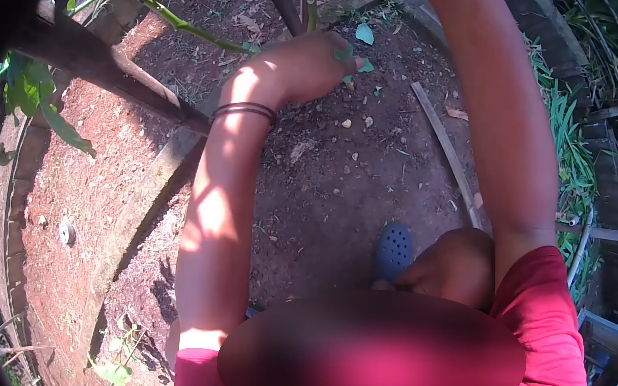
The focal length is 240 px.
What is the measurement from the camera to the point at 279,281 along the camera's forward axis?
650 millimetres

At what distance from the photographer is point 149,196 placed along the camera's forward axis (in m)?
0.53

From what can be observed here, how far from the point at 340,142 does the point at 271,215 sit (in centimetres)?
27.4

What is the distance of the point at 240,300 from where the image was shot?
23.1 cm

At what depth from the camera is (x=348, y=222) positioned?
66.4 cm

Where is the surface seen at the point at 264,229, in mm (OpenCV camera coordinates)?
(-124, 100, 640)

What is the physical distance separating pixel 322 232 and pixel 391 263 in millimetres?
213

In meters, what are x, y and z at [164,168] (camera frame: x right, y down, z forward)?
(-0.375, -0.069, 0.530)

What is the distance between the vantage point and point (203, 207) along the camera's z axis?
0.17 m

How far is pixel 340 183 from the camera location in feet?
2.14

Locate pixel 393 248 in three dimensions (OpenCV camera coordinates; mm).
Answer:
(238, 155, 625)

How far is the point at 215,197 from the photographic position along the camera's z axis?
0.17 meters

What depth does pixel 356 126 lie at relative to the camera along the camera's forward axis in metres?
0.63

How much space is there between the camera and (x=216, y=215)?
0.575ft

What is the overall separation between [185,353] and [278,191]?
498 mm
